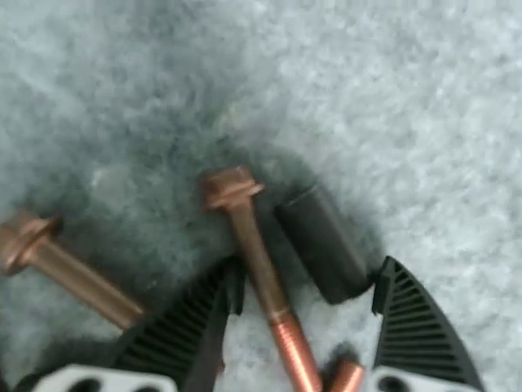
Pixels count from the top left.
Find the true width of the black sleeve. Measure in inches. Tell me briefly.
0.6 inches, roughly.

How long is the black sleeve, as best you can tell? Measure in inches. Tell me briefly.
Roughly 1.4 inches at its longest.

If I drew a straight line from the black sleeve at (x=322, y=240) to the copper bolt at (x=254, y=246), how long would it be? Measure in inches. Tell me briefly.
approx 0.8 inches

